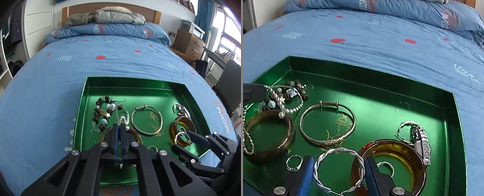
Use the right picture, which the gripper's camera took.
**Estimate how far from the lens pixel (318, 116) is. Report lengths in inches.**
8.0in

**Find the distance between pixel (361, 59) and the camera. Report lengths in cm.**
35.5cm

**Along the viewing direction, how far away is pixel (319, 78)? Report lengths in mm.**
273mm

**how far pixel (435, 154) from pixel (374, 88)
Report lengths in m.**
0.138m

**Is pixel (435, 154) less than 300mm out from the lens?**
yes

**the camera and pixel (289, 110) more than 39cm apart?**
no

